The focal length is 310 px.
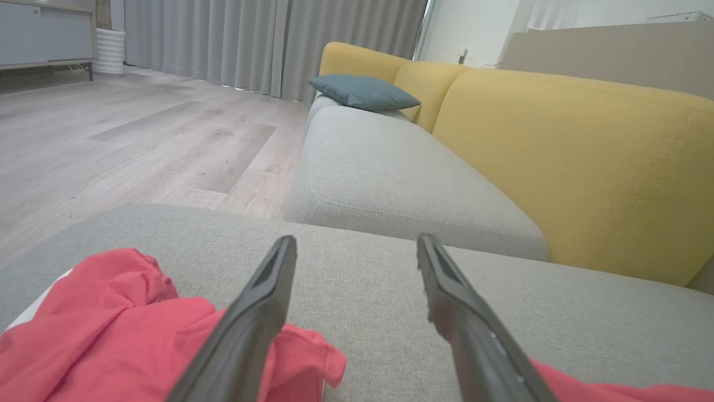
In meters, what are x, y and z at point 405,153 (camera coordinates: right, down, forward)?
(0.134, -0.129, 0.851)

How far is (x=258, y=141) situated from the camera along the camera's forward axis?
186.2 centimetres

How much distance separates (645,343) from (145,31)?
164.92 inches

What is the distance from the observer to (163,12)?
10.078 ft

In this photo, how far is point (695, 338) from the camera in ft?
1.098

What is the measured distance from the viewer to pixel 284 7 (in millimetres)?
3135

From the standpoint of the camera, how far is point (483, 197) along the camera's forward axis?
2.285ft

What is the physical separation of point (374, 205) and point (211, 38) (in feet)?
11.388

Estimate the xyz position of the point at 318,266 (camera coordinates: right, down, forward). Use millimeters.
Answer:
(-40, 68, 318)

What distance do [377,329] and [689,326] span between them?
426 millimetres

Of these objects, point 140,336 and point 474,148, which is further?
point 474,148

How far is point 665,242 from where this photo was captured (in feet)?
1.898

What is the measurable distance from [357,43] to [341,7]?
1.210ft

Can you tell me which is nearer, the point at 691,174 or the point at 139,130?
the point at 691,174

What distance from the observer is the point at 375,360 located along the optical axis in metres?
0.222

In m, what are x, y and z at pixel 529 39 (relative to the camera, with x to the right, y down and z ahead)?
(0.825, -0.771, 1.487)

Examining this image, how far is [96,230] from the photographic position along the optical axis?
1.020 feet

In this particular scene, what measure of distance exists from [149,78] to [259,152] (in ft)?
6.632

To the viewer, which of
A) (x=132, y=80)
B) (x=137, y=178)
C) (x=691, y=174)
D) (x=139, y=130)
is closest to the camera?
(x=691, y=174)

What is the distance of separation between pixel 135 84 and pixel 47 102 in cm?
95.7

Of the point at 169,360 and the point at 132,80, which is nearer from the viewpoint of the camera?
the point at 169,360

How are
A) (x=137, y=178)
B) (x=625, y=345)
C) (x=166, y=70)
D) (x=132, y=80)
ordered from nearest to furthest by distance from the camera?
(x=625, y=345) → (x=137, y=178) → (x=132, y=80) → (x=166, y=70)

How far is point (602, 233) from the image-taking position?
603 millimetres
